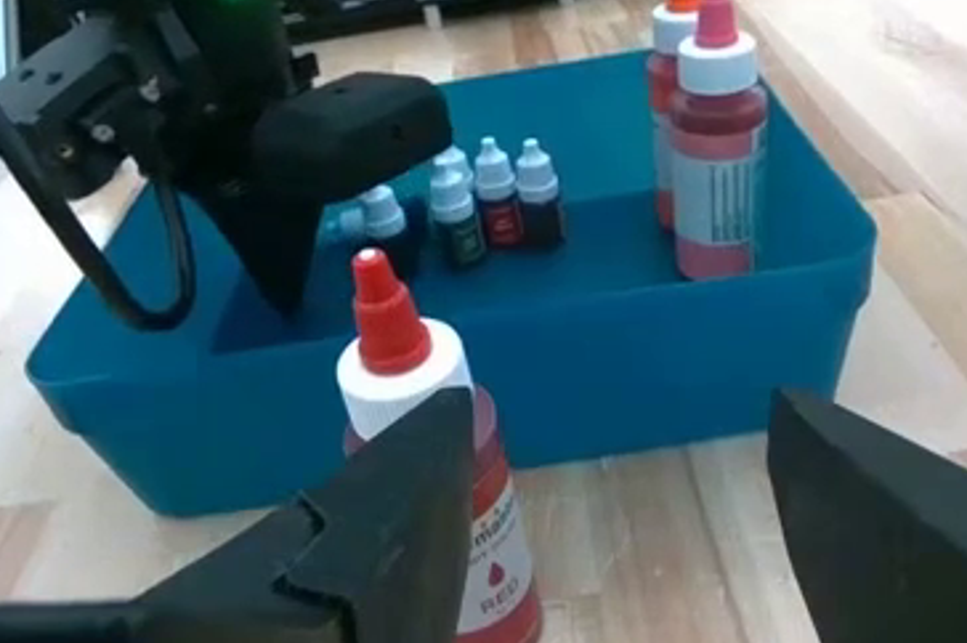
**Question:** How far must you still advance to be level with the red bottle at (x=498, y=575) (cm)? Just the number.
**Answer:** 7.1

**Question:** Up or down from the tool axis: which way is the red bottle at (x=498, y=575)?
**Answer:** down

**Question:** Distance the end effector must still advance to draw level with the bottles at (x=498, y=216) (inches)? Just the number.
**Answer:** 10.6

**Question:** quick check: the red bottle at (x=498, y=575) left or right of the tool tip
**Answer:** left

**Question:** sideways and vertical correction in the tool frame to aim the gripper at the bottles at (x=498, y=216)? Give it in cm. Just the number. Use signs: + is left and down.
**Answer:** [2.9, 5.7]

